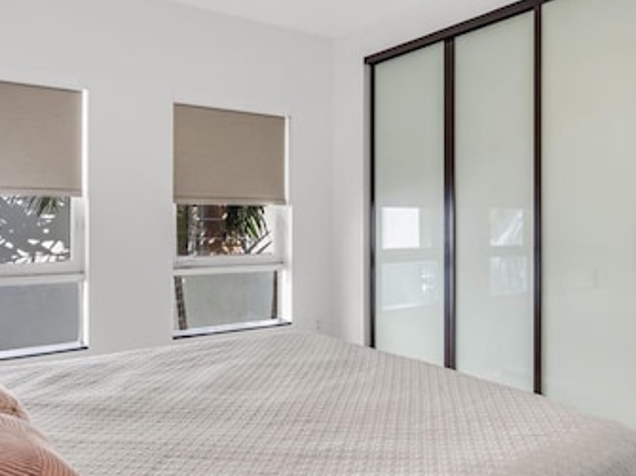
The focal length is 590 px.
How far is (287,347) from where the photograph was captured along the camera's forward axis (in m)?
2.50

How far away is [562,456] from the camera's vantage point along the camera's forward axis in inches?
53.5

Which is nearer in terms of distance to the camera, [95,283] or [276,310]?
[95,283]

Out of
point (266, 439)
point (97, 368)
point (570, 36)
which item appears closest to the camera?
point (266, 439)

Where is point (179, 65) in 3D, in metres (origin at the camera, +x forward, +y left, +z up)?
(3.74, 0.86, 1.09)

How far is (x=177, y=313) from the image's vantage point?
3900mm

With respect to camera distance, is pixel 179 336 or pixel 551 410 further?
pixel 179 336

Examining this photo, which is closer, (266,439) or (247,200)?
(266,439)

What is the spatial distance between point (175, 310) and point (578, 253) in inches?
96.3

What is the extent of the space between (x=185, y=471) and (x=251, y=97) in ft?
9.98

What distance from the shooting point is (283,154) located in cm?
422

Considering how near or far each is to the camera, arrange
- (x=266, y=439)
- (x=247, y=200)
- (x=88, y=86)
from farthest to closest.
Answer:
(x=247, y=200), (x=88, y=86), (x=266, y=439)

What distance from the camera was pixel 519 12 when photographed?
309cm

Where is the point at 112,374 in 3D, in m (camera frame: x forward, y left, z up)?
(2.18, 0.72, -0.49)

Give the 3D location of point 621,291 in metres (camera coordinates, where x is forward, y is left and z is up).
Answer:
(2.65, -1.42, -0.25)

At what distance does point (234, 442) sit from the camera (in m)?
1.53

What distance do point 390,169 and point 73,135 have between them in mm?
1972

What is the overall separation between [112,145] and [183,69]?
67cm

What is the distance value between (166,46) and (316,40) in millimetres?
1161

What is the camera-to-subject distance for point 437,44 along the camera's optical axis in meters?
3.64

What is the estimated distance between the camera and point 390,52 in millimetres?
3928

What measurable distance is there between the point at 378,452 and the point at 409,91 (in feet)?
9.52

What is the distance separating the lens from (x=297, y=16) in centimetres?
392
